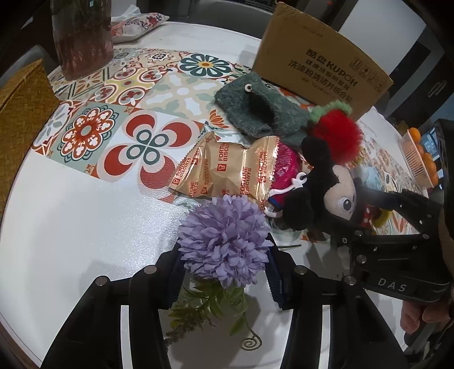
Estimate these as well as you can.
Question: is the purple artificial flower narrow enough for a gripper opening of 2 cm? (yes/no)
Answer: no

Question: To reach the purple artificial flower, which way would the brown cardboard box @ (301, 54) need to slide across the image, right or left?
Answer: left

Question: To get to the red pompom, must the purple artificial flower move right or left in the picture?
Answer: right

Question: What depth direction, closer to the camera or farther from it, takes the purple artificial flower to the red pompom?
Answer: farther

